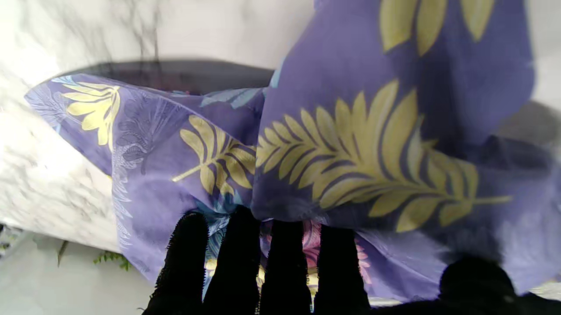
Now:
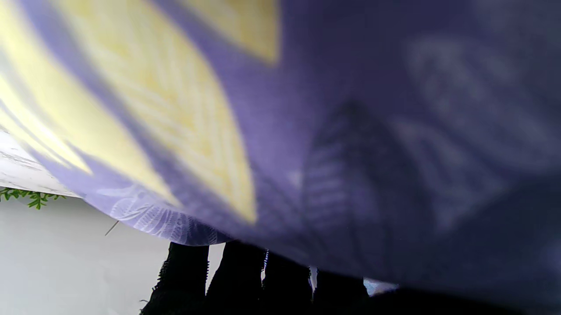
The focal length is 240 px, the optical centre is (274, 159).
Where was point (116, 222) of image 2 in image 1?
hidden
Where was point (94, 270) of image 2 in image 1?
out of view
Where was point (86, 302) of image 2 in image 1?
out of view
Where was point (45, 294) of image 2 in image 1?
out of view
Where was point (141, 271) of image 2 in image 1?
out of view
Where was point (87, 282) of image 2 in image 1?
out of view
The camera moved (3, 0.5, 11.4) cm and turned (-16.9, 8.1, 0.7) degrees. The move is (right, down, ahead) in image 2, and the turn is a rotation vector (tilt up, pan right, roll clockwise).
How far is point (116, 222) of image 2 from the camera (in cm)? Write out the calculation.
Match in image 1: hidden, so can't triangulate
Estimated depth ≈ 48.9 cm
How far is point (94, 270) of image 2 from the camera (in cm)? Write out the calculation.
Match in image 1: out of view, so can't triangulate
Estimated depth ≈ 43.6 cm
